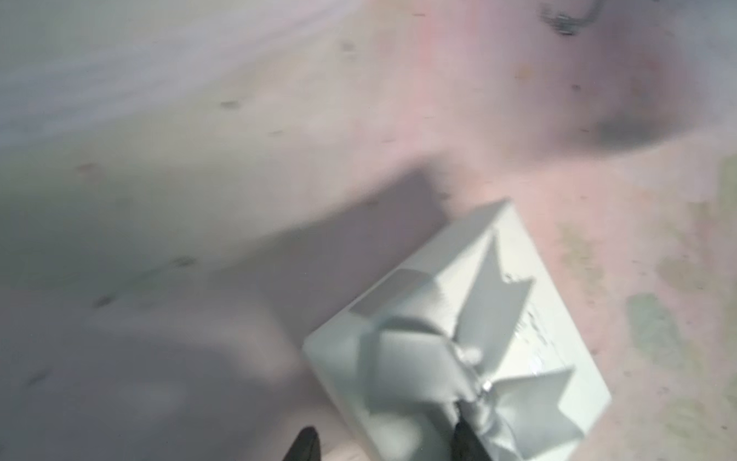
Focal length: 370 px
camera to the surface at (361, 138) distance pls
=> ~13.1 cm
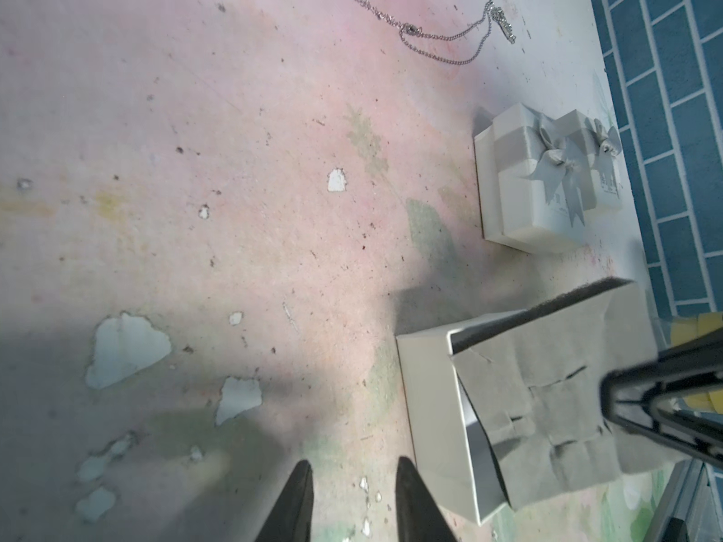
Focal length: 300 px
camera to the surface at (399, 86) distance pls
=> ~17.6 cm
